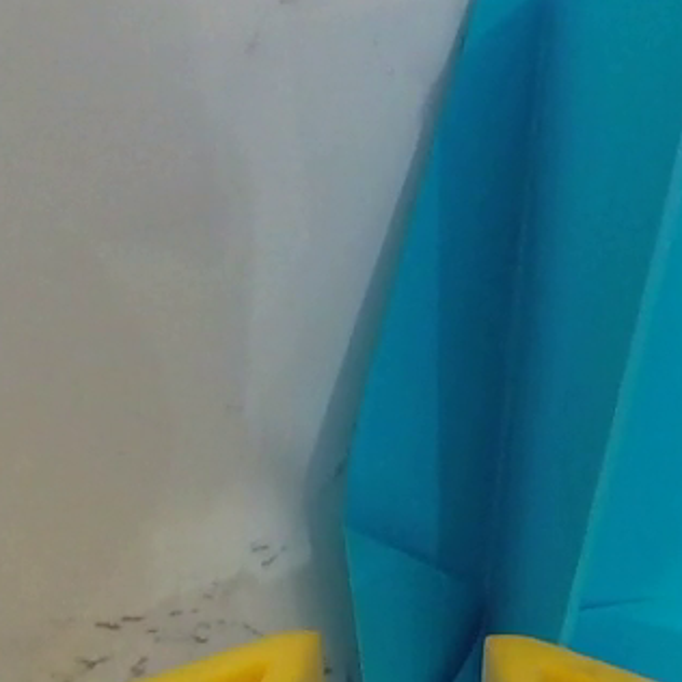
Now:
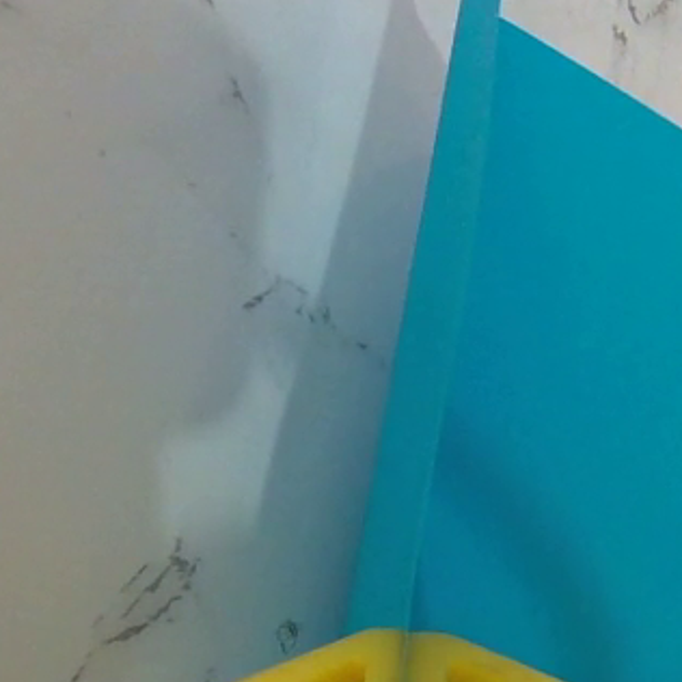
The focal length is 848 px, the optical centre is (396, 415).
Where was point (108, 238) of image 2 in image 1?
[388, 134]
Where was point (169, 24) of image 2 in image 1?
out of view
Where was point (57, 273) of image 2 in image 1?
[360, 151]
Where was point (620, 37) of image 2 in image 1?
out of view
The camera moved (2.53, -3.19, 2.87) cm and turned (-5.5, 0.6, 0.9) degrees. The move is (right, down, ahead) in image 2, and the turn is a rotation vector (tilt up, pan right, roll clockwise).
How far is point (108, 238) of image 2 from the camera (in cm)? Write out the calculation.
In image 1: (388, 134)
Lens distortion: small
Corrected for the turn = (388, 134) rotated by (5.5, -0.6, -0.9) degrees = (373, 41)
Disparity in x = 373 - 108 = 265 px
Pixels from centre = 373 - 396 = -23 px
Depth = (focal length · move right - pixels from centre · move ahead) / disparity = (848 · 2.53 - (-23) · 2.87) / 265 = (2145.44 - (-66.01)) / 265 = 2211.45 / 265 = 8.3 cm
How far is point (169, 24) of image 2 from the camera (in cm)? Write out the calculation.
In image 1: out of view, so can't triangulate
Estimated depth ≈ 8.3 cm
